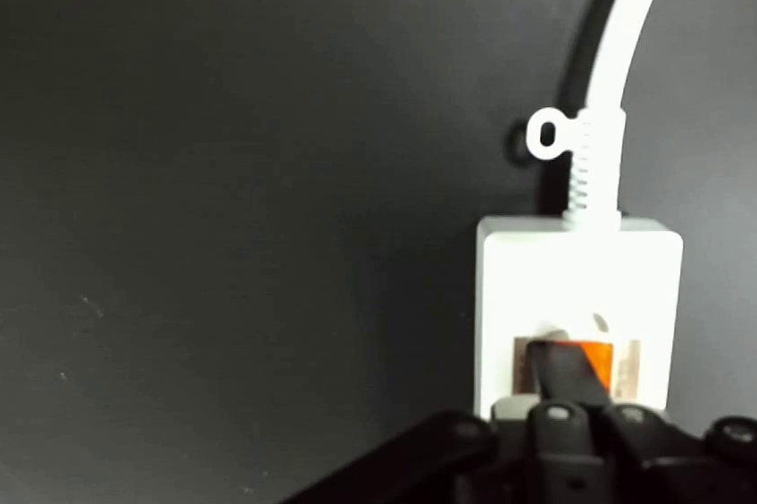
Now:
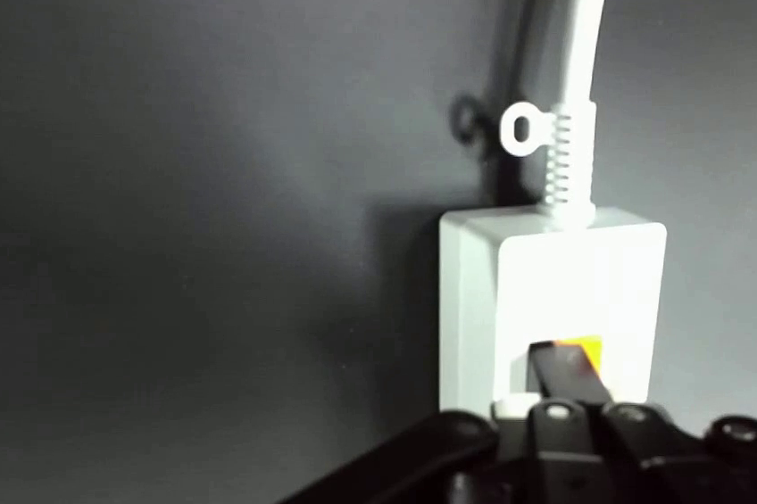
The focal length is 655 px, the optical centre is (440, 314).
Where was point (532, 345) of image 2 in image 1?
moved
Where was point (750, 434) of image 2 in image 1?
on the gripper
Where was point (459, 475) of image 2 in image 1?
on the gripper
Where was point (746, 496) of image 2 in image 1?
on the gripper
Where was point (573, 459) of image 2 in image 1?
on the gripper
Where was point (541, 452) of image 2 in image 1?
on the gripper
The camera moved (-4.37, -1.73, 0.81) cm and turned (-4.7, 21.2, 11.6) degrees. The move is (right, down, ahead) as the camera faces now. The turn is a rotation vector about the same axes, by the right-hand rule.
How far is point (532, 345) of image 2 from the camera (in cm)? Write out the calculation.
In image 1: it moved, so can't triangulate
Estimated depth: about 16.5 cm
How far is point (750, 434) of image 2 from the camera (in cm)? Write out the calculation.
In image 1: it moves with the camera, so can't triangulate
Estimated depth: about 11.9 cm
